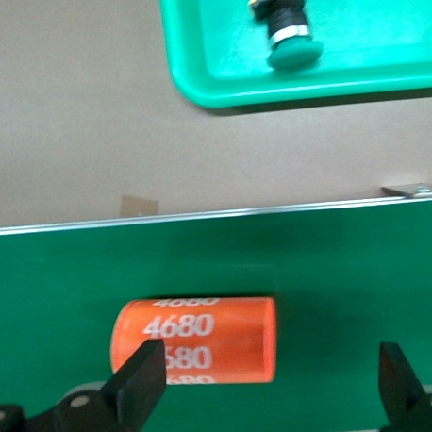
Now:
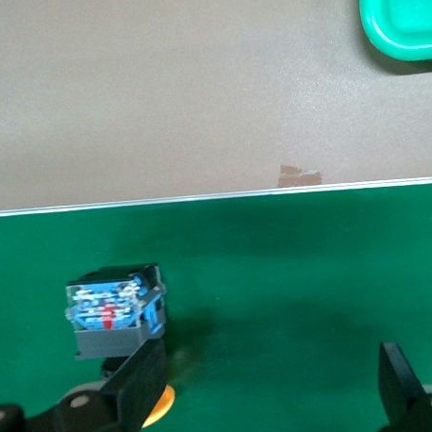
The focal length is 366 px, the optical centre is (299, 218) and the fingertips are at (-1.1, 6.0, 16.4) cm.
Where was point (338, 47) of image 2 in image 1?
[163, 90]
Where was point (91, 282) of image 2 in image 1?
out of view
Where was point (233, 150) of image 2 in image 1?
[78, 181]
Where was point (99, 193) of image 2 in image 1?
out of view
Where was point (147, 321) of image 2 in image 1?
out of view
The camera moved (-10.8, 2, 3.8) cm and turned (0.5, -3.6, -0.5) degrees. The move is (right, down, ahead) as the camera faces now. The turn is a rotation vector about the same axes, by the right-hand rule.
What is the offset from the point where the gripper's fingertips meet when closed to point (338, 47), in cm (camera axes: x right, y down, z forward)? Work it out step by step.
Match in image 1: (163, 90)
Lens distortion: small
Corrected for the turn = (163, 90) rotated by (-0.5, 3.6, 0.5) degrees = (190, 95)
Parallax in x = 190 - 338 = -148 px
Pixels from centre = 190 - 299 = -109 px
Depth = (focal length * move right - pixels from centre * move ahead) / parallax = (366 * (-10.8) - (-109) * 3.8) / (-148) = (-3952.8 - (-414.2)) / (-148) = -3538.6 / (-148) = 23.9 cm
Right of the camera = (x - centre x) * depth / focal length = (338 - 299) * 23.9 / 366 = 2.5 cm
Down from the camera = (y - centre y) * depth / focal length = (47 - 218) * 23.9 / 366 = -11.2 cm
Offset = (right, down, depth) - fingertips = (2.5, -11.2, 23.9) - (-1.1, 6.0, 16.4) = (3.6, -17.2, 7.5) cm
Between the fingers? no
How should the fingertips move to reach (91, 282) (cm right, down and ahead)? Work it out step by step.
Match in image 1: out of view, so can't triangulate
Estimated depth: about 17.2 cm
Right of the camera = (x - centre x) * depth / focal length = (91 - 299) * 17.2 / 366 = -9.8 cm
Down from the camera = (y - centre y) * depth / focal length = (282 - 218) * 17.2 / 366 = 3.0 cm
Offset = (right, down, depth) - fingertips = (-9.8, 3.0, 17.2) - (-1.1, 6.0, 16.4) = (-8.7, -3.0, 0.8) cm
Between the fingers? no
